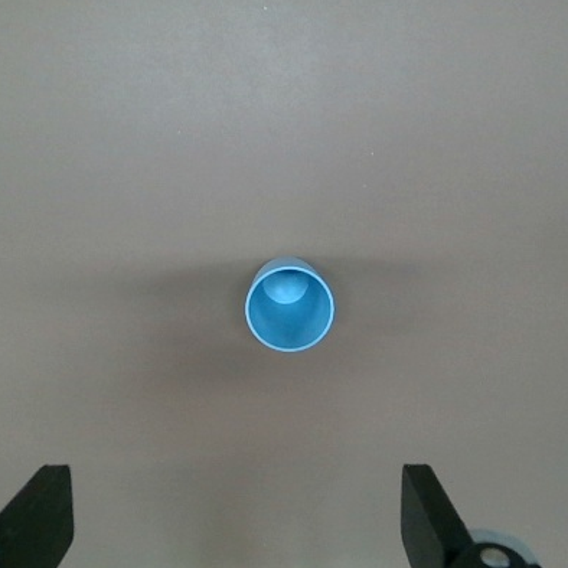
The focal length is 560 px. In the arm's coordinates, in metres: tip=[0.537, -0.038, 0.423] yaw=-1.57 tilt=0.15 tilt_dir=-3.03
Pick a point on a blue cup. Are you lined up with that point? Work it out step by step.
Blue cup: pixel (290, 302)
Going straight down, the gripper lands at: (256, 227)
Gap right in the picture ≈ 0.033 m
Gap up in the picture ≈ -0.078 m
Picture right, in the arm's axes = (cos(yaw), sin(yaw)) = (cos(-1.57), sin(-1.57)) = (0.001, -1.000)
Picture up, in the arm's axes = (-sin(yaw), cos(yaw)) = (1.000, 0.001)
Move = gap right × picture right + gap up × picture up = 0.033 × (0.001, -1.000) + (-0.078) × (1.000, 0.001) = (-0.078, -0.033) m
New position = tip + move = (0.537, -0.038) + (-0.078, -0.033) = (0.459, -0.071) m
Distance to move = √((-0.078)² + (-0.033)²) = 0.085 m
Lined up (within 0.02 m)? 0.085 ≥ 0.02, so no
